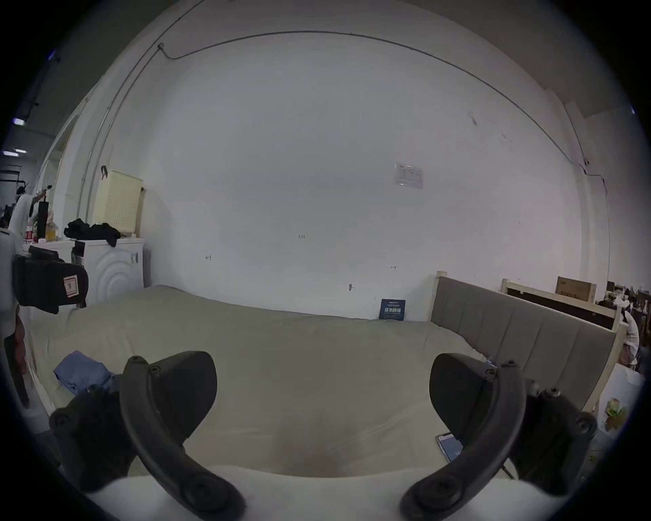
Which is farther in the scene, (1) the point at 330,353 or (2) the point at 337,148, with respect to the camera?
(2) the point at 337,148

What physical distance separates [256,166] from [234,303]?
36.59 inches

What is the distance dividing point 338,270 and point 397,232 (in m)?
0.459

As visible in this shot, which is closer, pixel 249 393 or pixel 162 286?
pixel 249 393

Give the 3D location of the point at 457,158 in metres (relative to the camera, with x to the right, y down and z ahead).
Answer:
(1.056, -0.816, 1.160)

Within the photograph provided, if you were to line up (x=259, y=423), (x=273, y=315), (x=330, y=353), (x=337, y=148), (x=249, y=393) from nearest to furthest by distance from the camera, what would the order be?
(x=259, y=423)
(x=249, y=393)
(x=330, y=353)
(x=273, y=315)
(x=337, y=148)

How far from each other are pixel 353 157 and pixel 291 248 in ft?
2.388

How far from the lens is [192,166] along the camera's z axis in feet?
3.674

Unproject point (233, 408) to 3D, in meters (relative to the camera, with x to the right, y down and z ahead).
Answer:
(-0.231, 0.368, 0.351)

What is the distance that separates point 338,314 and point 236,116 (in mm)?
1644

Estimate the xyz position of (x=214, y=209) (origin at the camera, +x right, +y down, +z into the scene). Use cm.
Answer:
(-76.3, -35.2, 115.2)

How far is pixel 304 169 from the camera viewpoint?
1151 millimetres

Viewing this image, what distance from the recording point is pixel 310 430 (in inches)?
13.16

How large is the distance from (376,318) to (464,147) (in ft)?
5.137

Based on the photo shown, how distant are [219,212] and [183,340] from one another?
2.871 ft

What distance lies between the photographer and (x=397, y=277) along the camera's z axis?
121.3 centimetres

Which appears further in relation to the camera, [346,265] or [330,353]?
[346,265]

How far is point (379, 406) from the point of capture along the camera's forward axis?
42.5cm

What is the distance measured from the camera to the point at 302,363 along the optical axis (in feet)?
2.015

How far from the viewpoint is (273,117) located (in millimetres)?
1110

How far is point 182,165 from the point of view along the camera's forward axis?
43.90 inches

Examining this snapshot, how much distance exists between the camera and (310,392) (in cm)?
47.2

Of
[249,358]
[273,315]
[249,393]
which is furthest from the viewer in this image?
[273,315]
